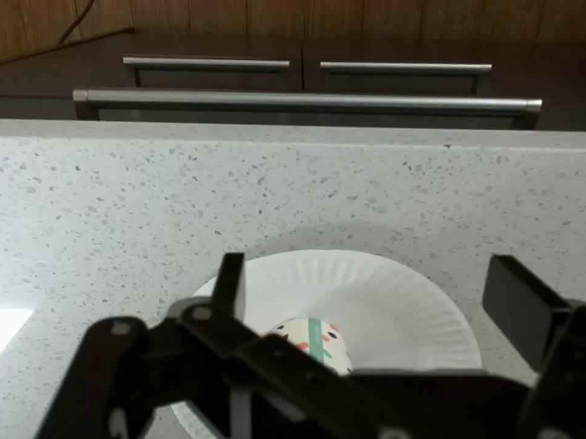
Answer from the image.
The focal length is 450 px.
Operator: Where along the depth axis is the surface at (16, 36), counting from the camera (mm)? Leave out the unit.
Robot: 920
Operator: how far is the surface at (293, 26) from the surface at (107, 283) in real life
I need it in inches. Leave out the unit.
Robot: 28.2
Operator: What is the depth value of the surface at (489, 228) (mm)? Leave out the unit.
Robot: 271
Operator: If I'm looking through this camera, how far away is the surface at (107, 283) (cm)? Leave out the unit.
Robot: 29.2
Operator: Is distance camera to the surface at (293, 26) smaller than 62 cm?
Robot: No.
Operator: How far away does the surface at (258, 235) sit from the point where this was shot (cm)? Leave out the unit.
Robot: 27.4
